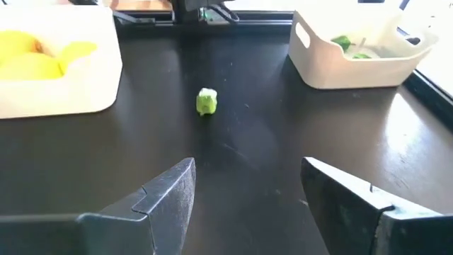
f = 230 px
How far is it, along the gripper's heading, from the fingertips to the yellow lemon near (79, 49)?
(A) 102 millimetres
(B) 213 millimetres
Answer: B
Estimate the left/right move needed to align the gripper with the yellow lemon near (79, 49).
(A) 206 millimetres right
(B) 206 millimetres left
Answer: B
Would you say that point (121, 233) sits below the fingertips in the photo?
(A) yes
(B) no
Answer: A
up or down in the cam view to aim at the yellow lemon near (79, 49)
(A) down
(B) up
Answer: B
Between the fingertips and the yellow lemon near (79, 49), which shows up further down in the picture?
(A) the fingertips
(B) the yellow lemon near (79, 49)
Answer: A
